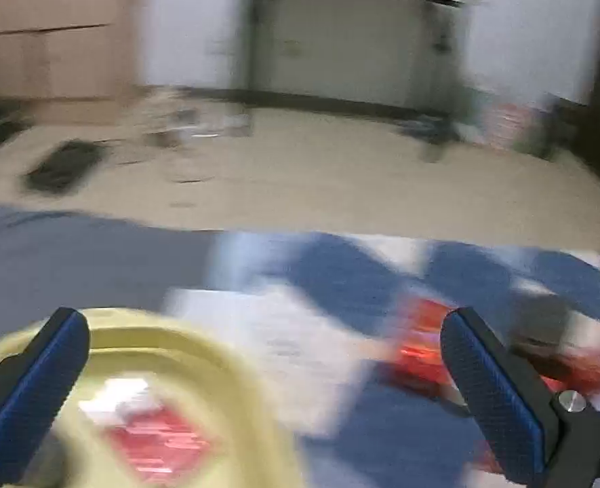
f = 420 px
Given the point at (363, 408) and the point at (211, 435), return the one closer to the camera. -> The point at (211, 435)
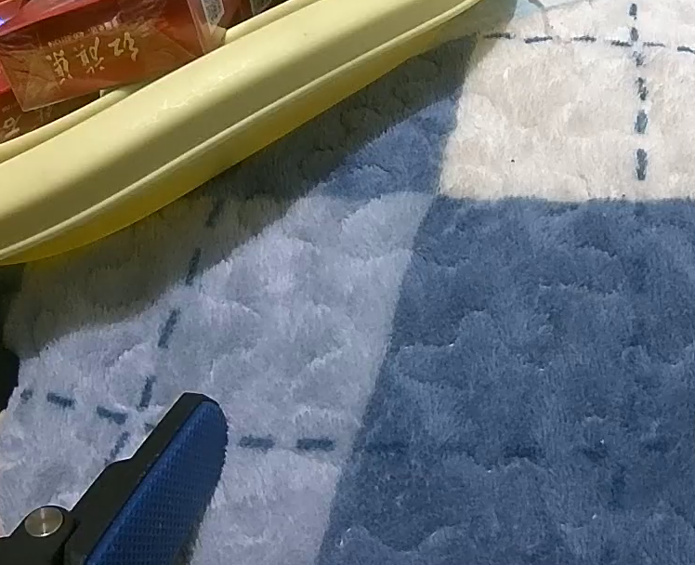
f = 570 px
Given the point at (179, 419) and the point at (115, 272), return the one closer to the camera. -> The point at (179, 419)
